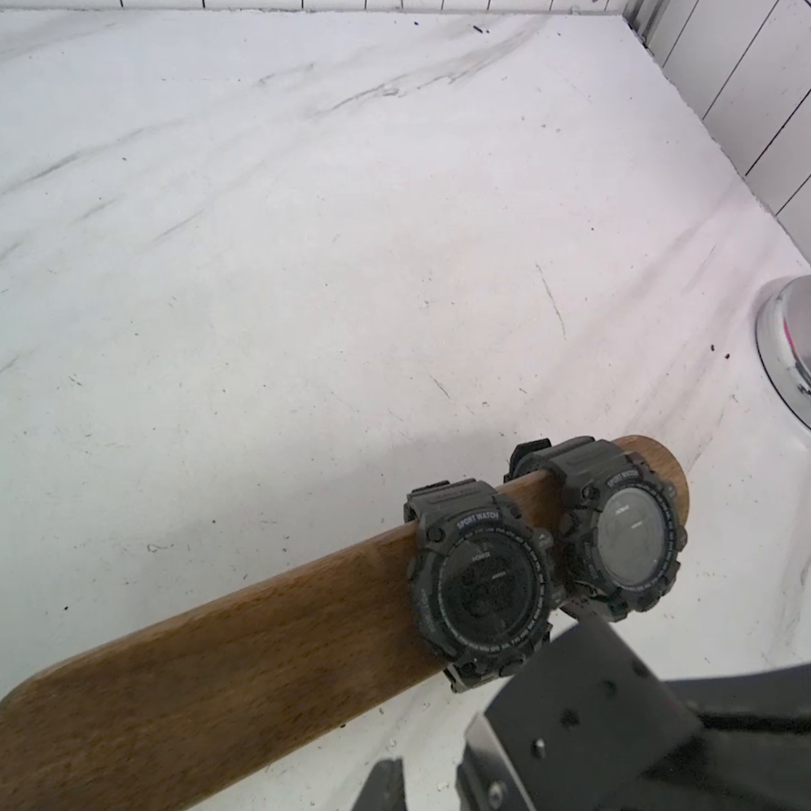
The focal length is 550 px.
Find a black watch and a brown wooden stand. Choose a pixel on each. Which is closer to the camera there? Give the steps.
Black watch: at (481, 578), depth ~ 17.8 cm
Brown wooden stand: at (167, 713), depth ~ 15.2 cm
Compare the depths: 15.2 < 17.8
Closer to the camera: brown wooden stand
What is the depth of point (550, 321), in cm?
36.5
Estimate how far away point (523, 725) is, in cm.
8.9
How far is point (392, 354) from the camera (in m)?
0.318
